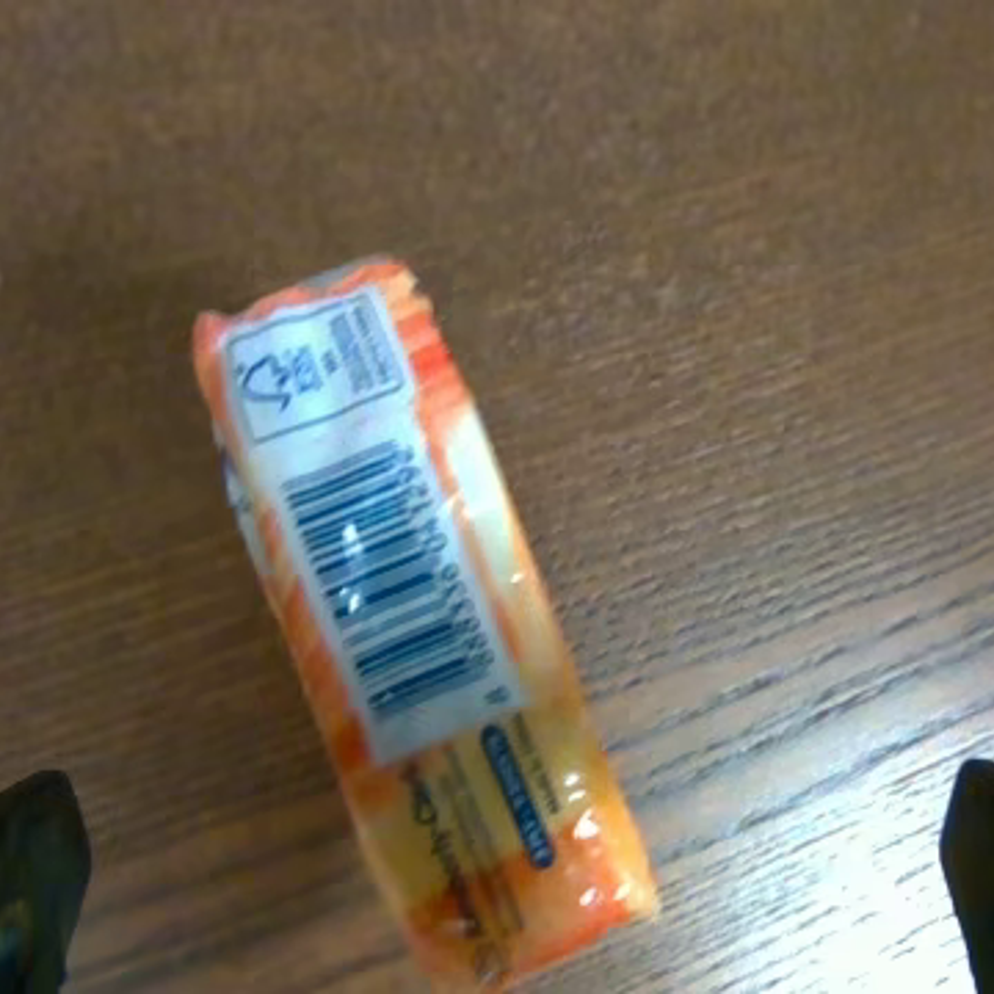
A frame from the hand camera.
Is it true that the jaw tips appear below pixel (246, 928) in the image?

No.

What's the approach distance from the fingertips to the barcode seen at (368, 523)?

About 0.006 metres.

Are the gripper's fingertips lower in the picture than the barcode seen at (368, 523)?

Yes.

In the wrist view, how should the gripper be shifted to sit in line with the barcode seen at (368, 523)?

0.014 metres to the left, 0.032 metres up.

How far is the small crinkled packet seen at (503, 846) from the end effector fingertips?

About 0.010 metres.

